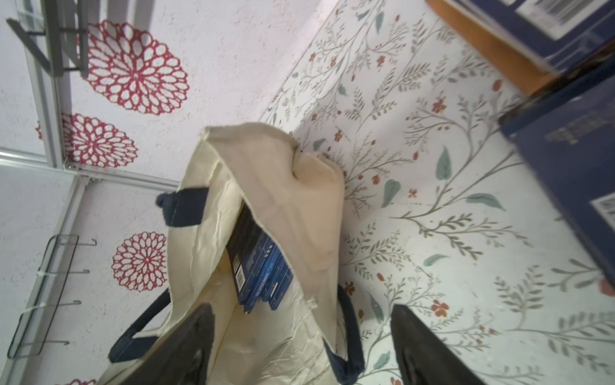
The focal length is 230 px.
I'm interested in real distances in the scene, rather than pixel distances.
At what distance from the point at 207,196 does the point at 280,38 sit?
41.8cm

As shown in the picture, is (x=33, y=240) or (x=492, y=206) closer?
(x=492, y=206)

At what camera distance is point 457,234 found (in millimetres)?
207

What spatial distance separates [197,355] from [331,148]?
31.3 centimetres

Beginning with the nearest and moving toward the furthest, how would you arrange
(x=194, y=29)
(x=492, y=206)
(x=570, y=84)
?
(x=570, y=84) < (x=492, y=206) < (x=194, y=29)

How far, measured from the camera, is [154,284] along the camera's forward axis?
0.691 m

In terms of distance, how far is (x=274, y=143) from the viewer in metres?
0.252

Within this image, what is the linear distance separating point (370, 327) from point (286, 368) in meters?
0.126

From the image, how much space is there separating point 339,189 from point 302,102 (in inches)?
8.97

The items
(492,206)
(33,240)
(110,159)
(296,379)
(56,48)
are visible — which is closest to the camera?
(492,206)

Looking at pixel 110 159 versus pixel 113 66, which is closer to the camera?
pixel 113 66

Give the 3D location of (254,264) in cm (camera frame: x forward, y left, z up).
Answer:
(37.8, 8.7, -11.1)

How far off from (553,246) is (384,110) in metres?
0.199

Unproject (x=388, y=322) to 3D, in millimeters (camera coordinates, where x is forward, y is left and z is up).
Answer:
(244, -85, -127)

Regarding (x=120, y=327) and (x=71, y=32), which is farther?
(x=120, y=327)

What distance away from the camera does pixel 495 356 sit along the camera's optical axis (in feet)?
0.577

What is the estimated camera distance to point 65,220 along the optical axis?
1.974 ft

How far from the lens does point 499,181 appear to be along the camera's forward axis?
0.190 m

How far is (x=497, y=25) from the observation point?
0.156 metres

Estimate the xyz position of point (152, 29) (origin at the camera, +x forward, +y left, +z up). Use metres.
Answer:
(0.433, 0.301, 0.295)

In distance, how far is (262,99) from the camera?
1.957 feet

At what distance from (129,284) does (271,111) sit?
60.8 centimetres

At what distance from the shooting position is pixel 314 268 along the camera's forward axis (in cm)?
18.3
